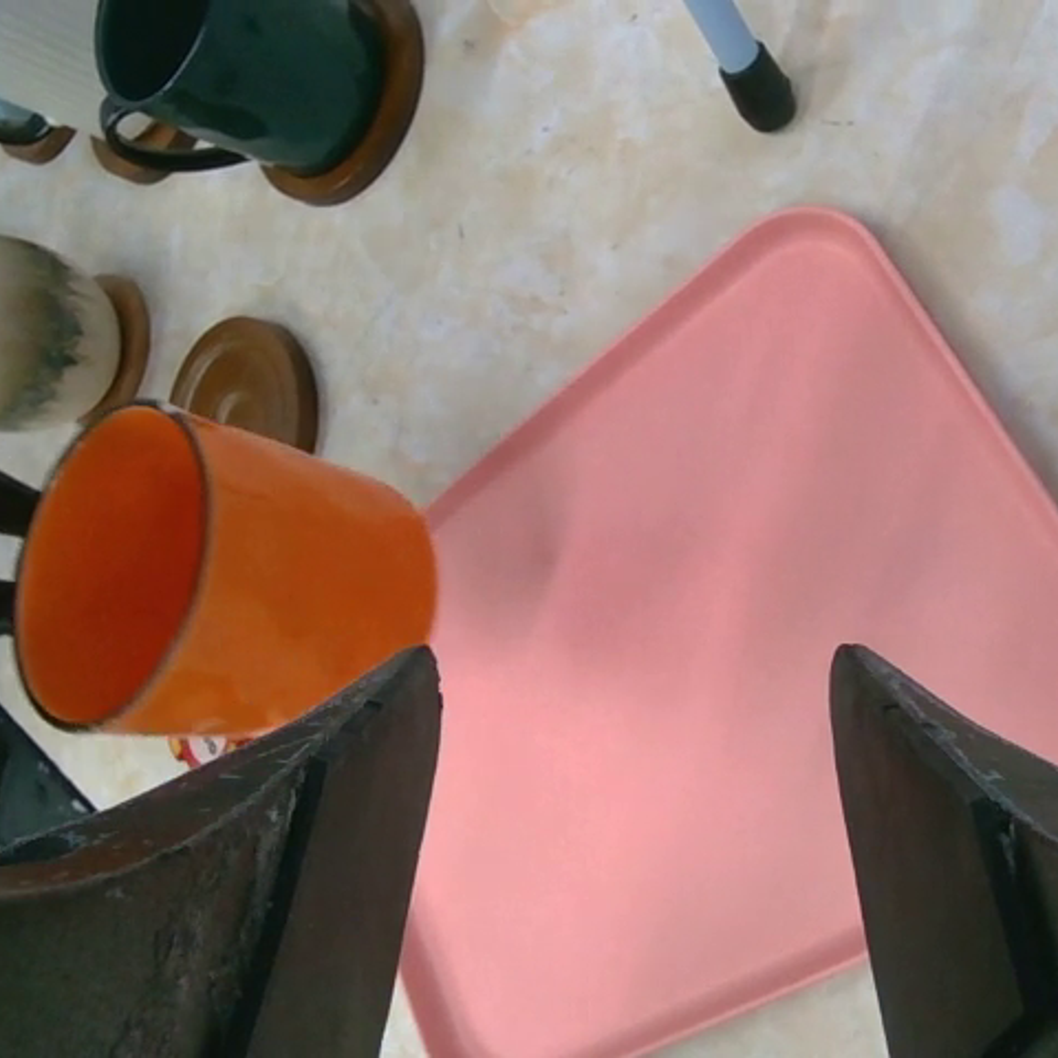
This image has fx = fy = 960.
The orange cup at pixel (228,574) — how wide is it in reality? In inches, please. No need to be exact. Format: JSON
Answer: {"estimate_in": 3}
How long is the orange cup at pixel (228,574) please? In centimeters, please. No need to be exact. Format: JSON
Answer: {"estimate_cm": 11}
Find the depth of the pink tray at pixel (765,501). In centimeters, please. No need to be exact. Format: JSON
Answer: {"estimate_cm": 32}
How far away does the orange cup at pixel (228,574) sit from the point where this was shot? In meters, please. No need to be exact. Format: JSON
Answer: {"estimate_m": 0.23}
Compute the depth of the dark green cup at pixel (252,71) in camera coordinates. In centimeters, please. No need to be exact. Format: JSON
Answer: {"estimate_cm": 38}
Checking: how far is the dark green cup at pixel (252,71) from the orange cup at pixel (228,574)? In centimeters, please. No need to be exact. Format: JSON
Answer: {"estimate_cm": 25}
